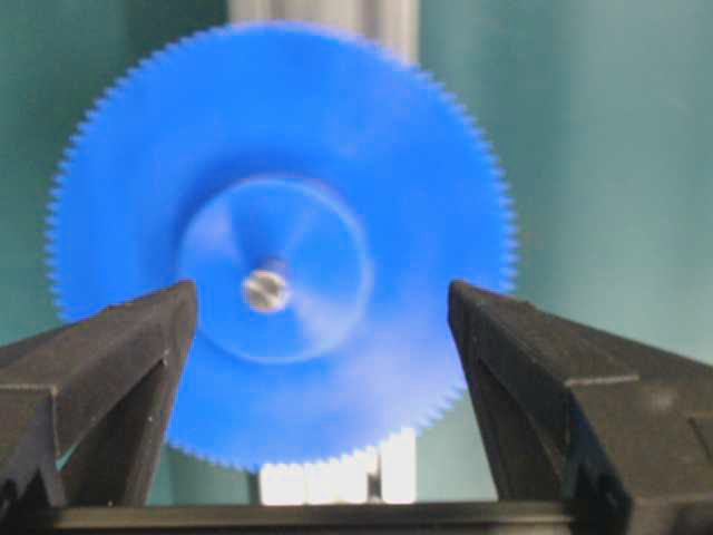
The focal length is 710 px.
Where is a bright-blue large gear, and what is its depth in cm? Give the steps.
Pixel: (368, 146)
Edge pixels: (174, 446), (379, 45)
Size in pixels = sqrt((379 - 174)^2 + (446 - 45)^2) = 450 px
Physical size: about 15.3 cm
Distance = focal length * physical size / size in pixels = 710 * 15.3 / 450 = 24.1 cm
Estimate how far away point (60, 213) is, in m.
0.229
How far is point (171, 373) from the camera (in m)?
0.147
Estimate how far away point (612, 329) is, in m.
0.287
